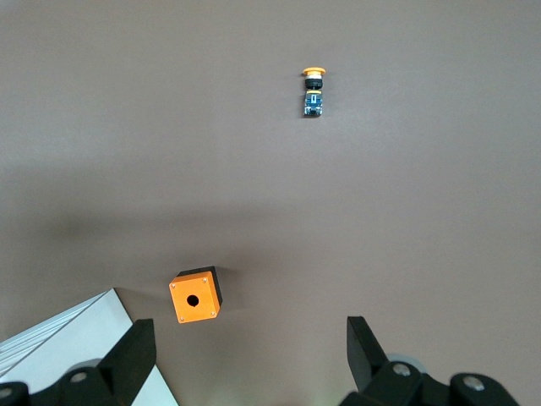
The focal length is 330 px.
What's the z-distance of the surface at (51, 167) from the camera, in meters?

Somewhere near 0.623 meters.

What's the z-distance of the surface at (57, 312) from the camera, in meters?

Somewhere near 0.669 meters.

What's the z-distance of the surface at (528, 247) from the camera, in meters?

Somewhere near 0.609 meters.

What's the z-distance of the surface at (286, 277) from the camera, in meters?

Somewhere near 0.637 meters.

